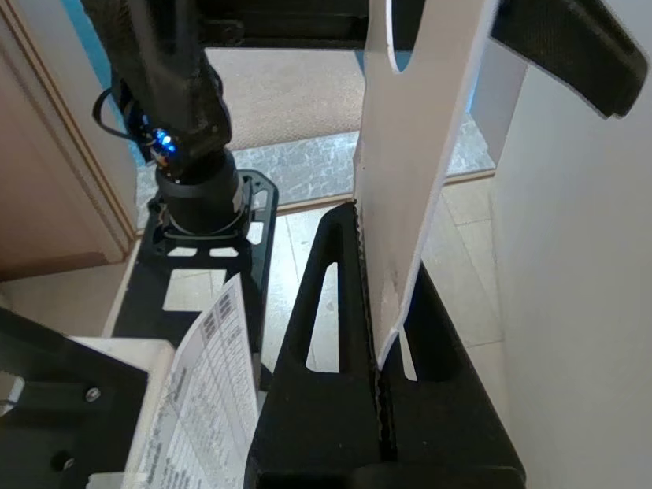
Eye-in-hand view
Which one is more distant from the lens: the spot at [34, 17] or the spot at [455, 438]? -> spot at [34, 17]
Which one is more distant from the lens: the spot at [293, 270] or the spot at [536, 462]? -> spot at [293, 270]
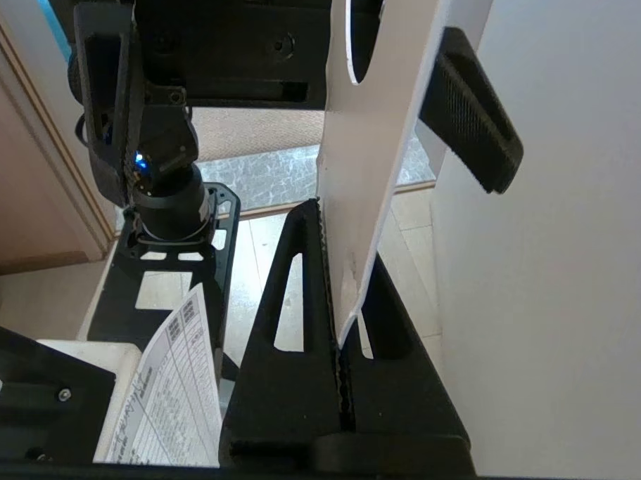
Which one is more distant from the lens: the spot at [48, 430] or the spot at [199, 188]? -> spot at [199, 188]
Which one is more distant from the lens: the spot at [68, 333] or the spot at [20, 52]? -> spot at [68, 333]
